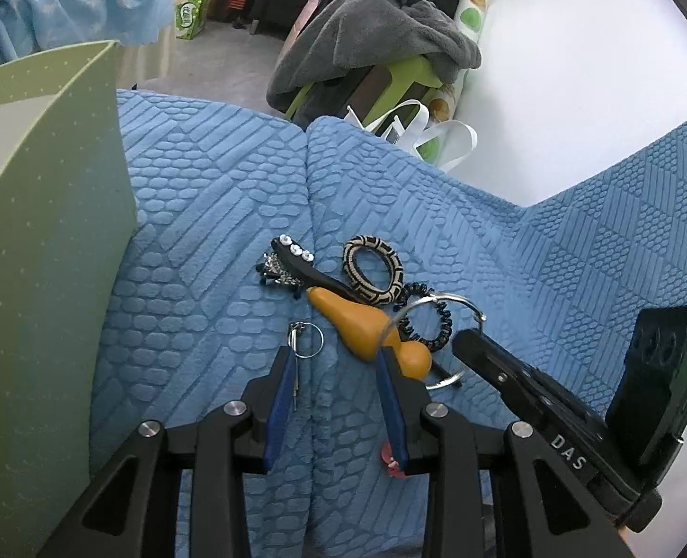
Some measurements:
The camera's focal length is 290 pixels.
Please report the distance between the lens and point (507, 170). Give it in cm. 55.0cm
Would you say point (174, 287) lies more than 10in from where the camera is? No
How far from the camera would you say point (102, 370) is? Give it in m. 0.102m
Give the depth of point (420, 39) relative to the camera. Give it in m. 0.407m
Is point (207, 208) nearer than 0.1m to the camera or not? No
